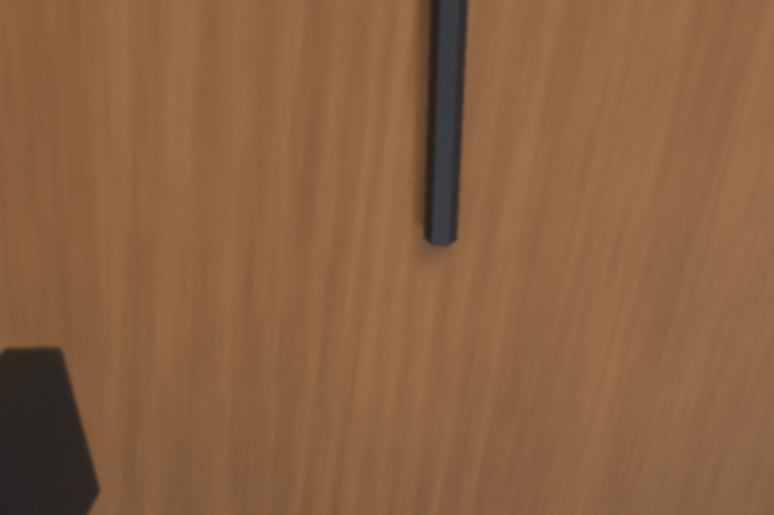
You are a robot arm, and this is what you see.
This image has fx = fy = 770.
Input: How deep is the driver bit relative to the fingertips, in the gripper's pointing direction? Round it.
Output: Roughly 9 cm ahead of the tips.
Input: Quick one: is pixel <176, 348> leftward of the tool tip?
Output: Yes.
Input: left/right + up/down from the gripper's centerline to pixel <335, 455>
Round it.
Output: 3 cm left and 9 cm down should do it.
